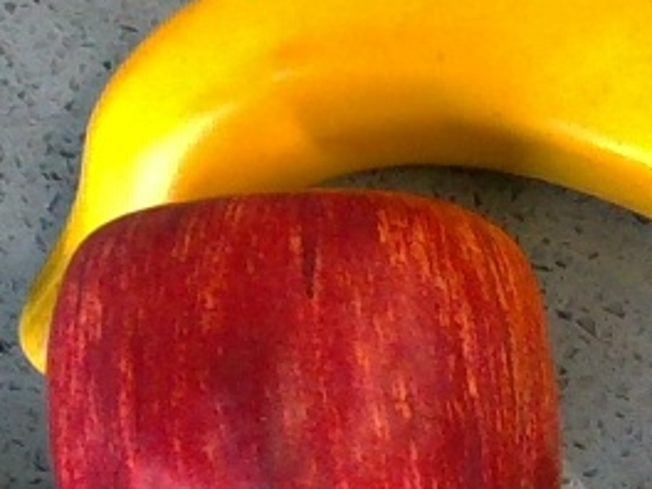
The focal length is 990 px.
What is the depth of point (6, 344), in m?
0.190
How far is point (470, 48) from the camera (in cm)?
14.8
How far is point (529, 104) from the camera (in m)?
0.146
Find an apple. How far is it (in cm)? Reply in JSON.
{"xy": [302, 384], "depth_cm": 10.9}
